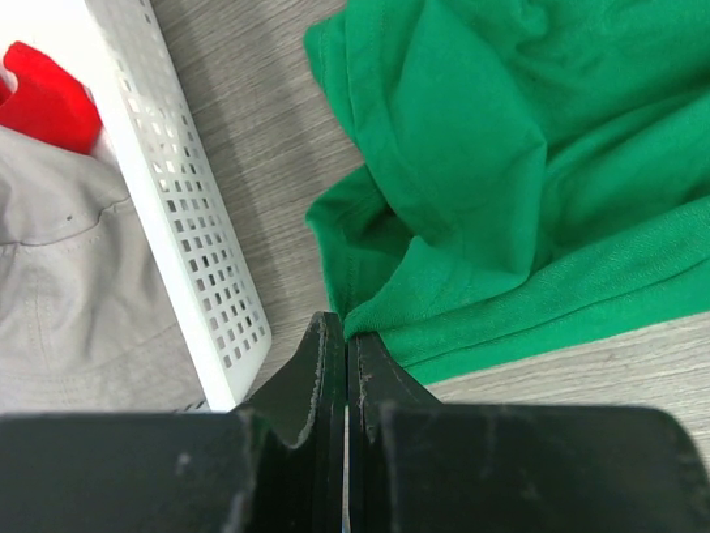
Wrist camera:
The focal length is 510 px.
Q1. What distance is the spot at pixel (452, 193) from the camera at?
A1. It's roughly 0.237 metres from the lens.

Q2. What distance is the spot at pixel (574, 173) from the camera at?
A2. It's roughly 0.231 metres from the lens.

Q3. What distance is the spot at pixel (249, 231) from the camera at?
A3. It's roughly 0.333 metres from the lens.

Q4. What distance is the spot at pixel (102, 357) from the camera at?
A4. It's roughly 0.284 metres from the lens.

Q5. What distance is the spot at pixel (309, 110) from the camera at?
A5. It's roughly 0.300 metres from the lens.

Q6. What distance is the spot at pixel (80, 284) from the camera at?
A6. It's roughly 0.257 metres from the lens.

